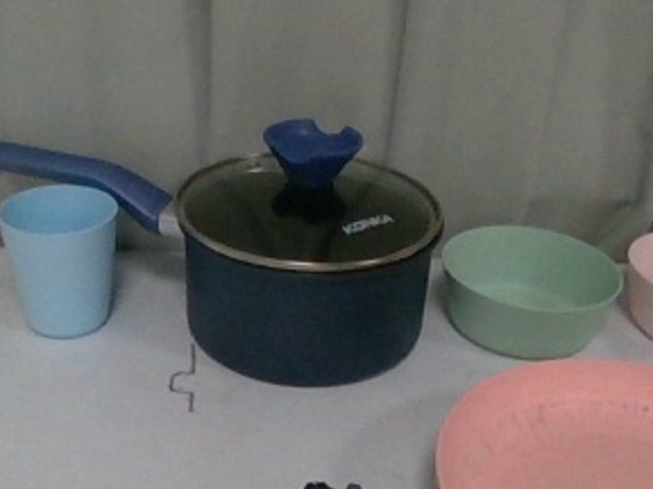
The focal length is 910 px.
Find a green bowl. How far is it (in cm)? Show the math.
Position in the image: (497, 309)
Edges: (447, 293), (617, 293)
Span in the image = 617 - 447 = 170 px
Actual span: about 11.4 cm
Distance from the camera = focal length * actual span / span in the image = 910 * 11.4 / 170 = 61.0 cm
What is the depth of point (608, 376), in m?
0.52
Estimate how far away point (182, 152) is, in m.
0.64
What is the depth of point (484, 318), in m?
0.59
